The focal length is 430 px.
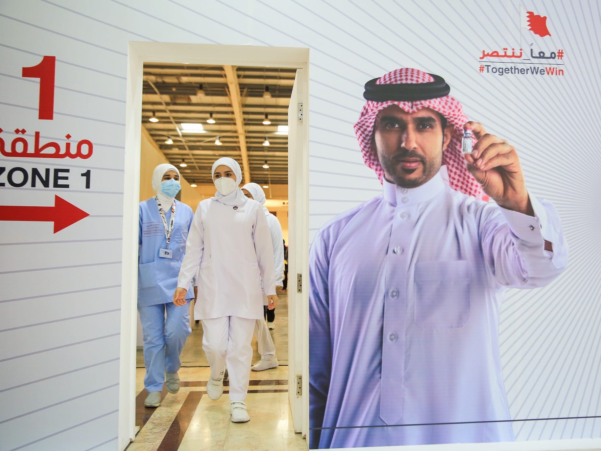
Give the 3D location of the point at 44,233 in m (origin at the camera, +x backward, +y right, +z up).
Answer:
(-2.25, -1.33, -0.04)

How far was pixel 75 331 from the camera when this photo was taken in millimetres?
2242

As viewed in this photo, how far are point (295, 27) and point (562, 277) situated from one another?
6.98ft

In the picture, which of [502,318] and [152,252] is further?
[152,252]

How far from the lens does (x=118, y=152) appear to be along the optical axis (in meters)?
2.30

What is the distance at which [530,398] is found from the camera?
2.49 meters

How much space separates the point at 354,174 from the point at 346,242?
383mm

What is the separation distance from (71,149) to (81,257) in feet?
1.87

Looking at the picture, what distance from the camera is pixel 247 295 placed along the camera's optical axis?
284cm

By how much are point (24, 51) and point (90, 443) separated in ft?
6.78

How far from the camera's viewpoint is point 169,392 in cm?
332

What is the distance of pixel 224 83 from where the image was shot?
8250 millimetres

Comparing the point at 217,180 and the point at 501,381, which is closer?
the point at 501,381

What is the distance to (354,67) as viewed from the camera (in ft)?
7.92

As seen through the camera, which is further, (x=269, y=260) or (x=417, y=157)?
(x=269, y=260)

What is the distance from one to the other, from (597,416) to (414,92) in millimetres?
2197

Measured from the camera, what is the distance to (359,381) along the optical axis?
232cm

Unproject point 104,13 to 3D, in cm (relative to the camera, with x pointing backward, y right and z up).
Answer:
(-230, -104, 113)

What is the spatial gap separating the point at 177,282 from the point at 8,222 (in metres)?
1.07

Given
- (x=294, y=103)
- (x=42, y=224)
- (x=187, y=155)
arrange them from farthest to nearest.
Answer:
(x=187, y=155) → (x=294, y=103) → (x=42, y=224)

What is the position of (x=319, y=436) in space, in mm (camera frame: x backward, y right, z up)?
(-2320, 105, -1132)

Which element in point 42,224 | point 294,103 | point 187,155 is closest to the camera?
point 42,224

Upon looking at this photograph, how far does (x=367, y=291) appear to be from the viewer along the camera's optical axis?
92.4 inches
